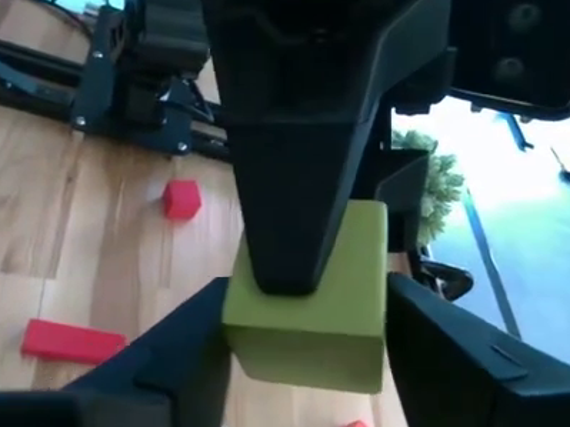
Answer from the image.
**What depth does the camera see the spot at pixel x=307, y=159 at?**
9.1 cm

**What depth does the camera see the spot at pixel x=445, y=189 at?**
50.8 cm

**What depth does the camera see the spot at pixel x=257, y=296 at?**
8.9 cm

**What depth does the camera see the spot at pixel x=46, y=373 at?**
34.5 cm

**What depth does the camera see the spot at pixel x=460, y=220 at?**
222.6 cm

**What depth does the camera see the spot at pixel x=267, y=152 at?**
9.2 cm

